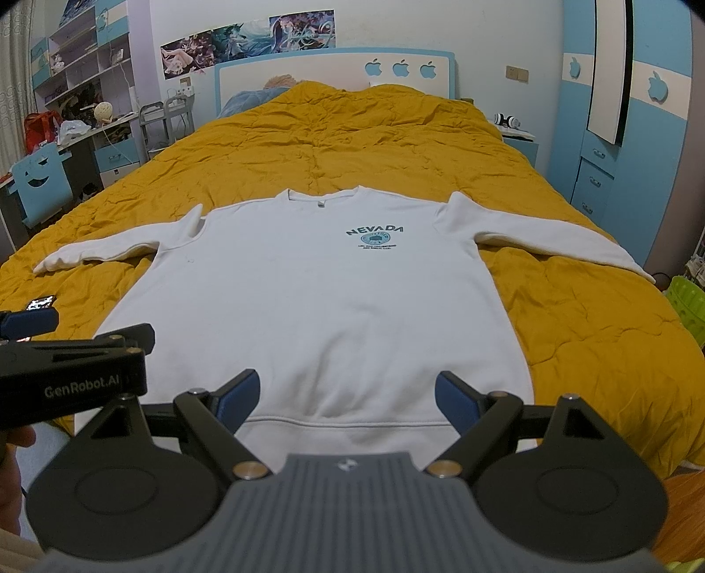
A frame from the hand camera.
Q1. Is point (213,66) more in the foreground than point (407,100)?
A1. no

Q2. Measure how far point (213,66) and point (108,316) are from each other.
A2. about 2.2m

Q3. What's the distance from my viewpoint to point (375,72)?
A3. about 1.7m

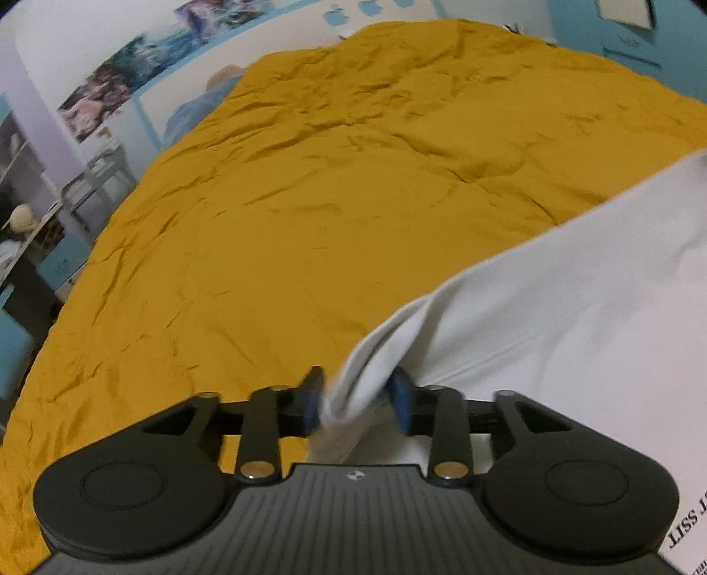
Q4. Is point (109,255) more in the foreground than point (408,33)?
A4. yes

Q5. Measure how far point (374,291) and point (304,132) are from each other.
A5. about 0.6m

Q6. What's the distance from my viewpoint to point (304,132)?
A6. about 0.7m

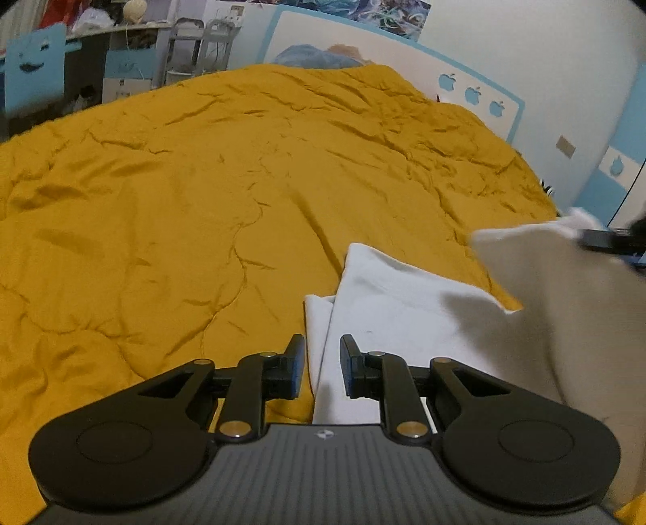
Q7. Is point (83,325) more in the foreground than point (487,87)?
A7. yes

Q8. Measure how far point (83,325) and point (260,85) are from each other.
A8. about 0.9m

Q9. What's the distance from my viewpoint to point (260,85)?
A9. about 0.8m

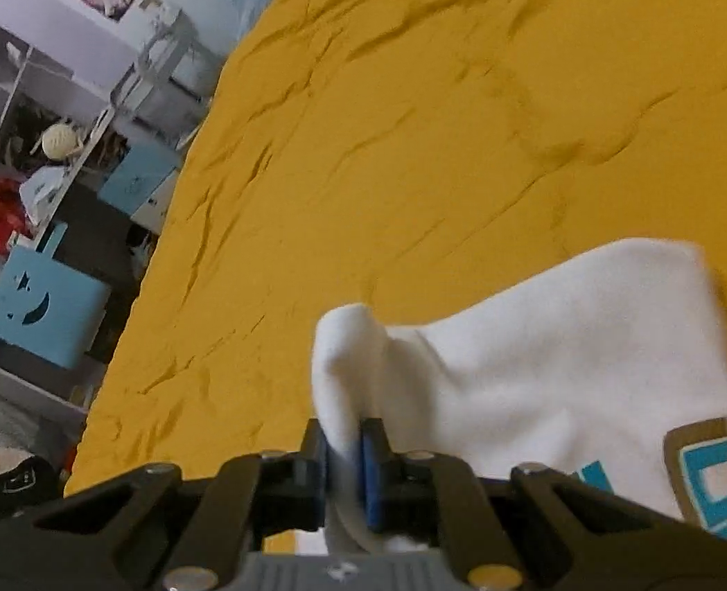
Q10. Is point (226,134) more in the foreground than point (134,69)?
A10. yes

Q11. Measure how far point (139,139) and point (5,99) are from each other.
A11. about 0.8m

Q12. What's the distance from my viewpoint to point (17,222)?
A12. about 2.1m

